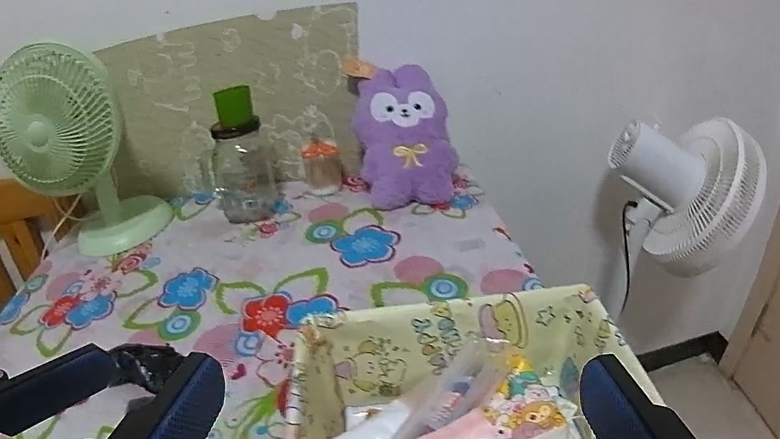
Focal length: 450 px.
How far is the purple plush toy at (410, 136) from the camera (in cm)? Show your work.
True span: about 12.1 cm
Opposite edges: (363, 146), (446, 129)
Span in pixels = sqrt((446 - 363)^2 + (146 - 129)^2) = 85 px
Depth = focal length * true span / span in pixels = 450 * 12.1 / 85 = 64.1 cm
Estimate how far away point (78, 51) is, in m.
0.40
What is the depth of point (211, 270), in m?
0.51
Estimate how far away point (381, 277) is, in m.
0.48
